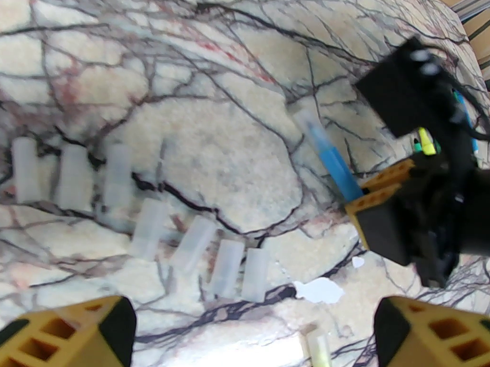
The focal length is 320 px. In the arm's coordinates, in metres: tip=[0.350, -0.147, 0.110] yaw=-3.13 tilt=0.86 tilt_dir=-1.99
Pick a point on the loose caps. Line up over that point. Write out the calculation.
Loose caps: pixel (193, 245)
Where the gripper would land: (167, 277)
Offset right in the image ≈ 0.015 m
Offset up in the image ≈ 0.020 m
Image right, in the arm's axes = (cos(yaw), sin(yaw)) = (cos(-3.13), sin(-3.13)) = (-1.000, -0.012)
Image up, in the arm's axes = (-sin(yaw), cos(yaw)) = (0.012, -1.000)
Move = offset right × image right + offset up × image up = 0.015 × (-1.000, -0.012) + 0.020 × (0.012, -1.000) = (-0.015, -0.020) m
New position = tip + move = (0.350, -0.147) + (-0.015, -0.020) = (0.335, -0.167) m
Distance to move = √((-0.015)² + (-0.020)²) = 0.025 m
Already lined up (within 0.02 m)? 0.025 ≥ 0.02, so no
